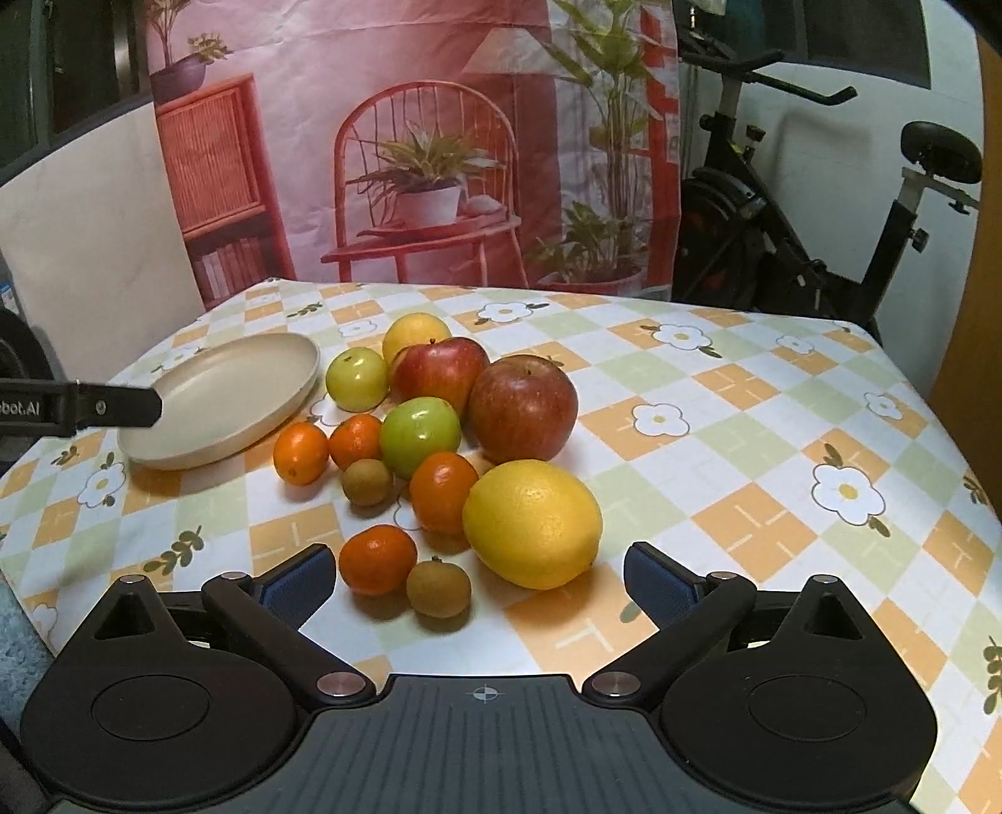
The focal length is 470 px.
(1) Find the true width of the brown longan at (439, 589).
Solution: About 2.8 centimetres across.
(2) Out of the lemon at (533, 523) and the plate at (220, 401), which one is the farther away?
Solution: The plate is the farther one.
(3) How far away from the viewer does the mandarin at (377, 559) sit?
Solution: 19.6 centimetres from the camera.
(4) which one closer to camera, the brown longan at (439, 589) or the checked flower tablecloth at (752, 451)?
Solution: The brown longan is closer.
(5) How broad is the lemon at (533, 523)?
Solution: I'd put it at 6.2 centimetres.
